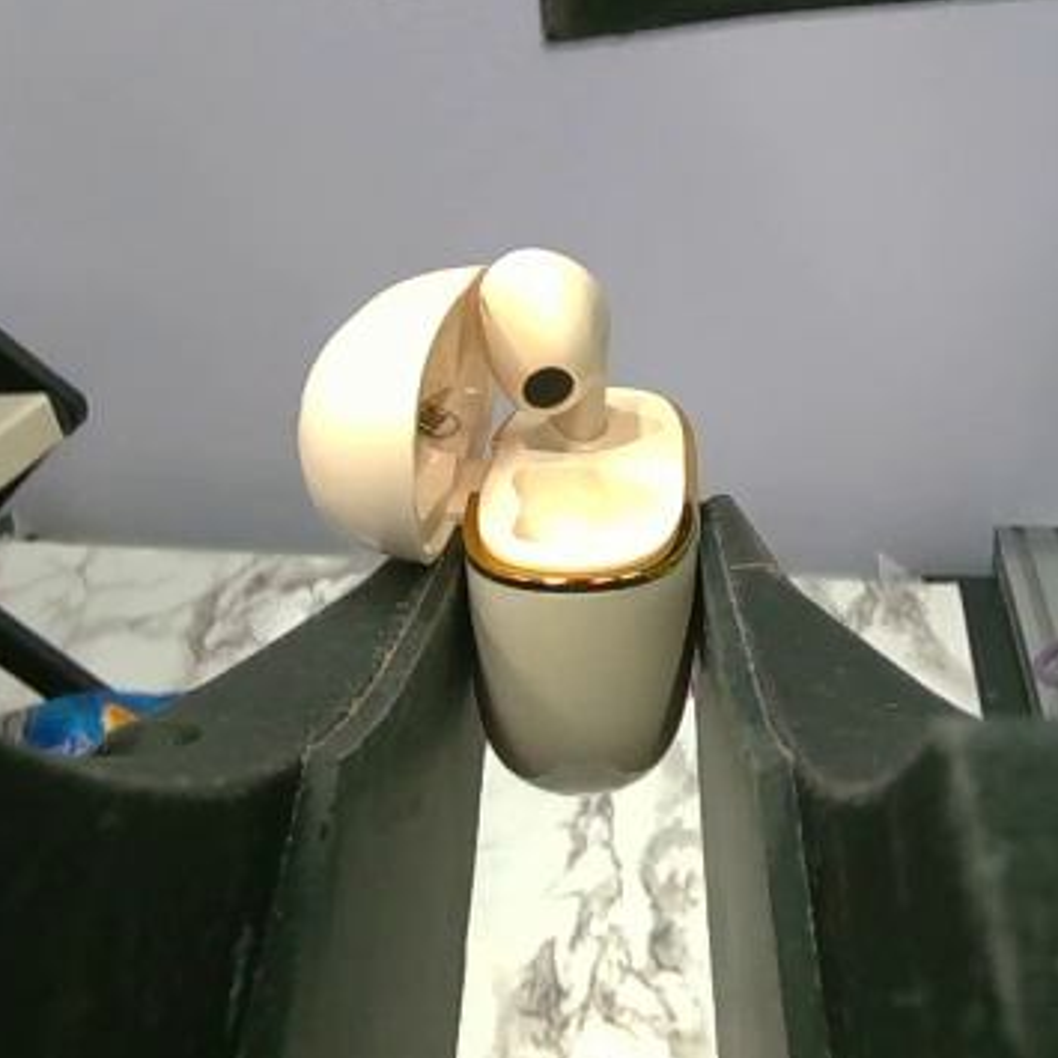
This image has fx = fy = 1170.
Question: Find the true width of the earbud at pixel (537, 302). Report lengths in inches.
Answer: 0.5 in

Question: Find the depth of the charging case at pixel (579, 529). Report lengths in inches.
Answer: 4.4 in

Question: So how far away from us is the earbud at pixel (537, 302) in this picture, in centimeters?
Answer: 12.5 cm

